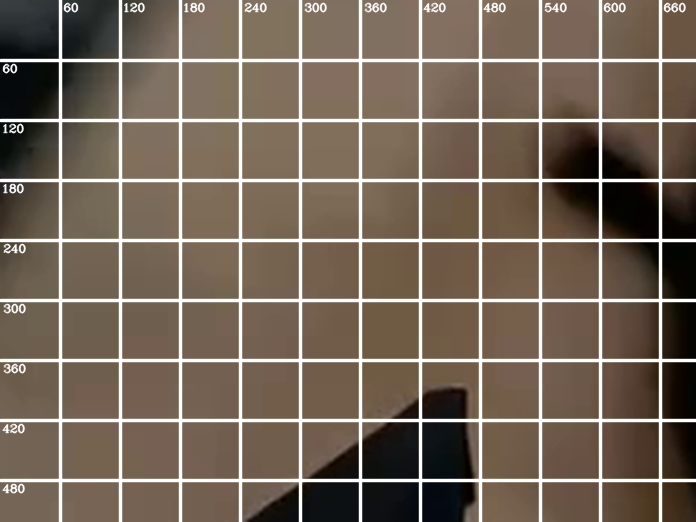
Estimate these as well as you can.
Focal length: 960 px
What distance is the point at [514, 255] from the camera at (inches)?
About 13.0 inches.

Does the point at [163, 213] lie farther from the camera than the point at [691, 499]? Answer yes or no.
Yes

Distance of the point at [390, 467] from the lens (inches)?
I'd estimate 3.2 inches.

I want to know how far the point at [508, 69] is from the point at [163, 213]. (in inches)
Approximately 5.4 inches.

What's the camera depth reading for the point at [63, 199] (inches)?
Close to 13.6 inches.

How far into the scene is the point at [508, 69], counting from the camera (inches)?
Maybe 14.4 inches.

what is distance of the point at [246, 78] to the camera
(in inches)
14.5 inches from the camera.

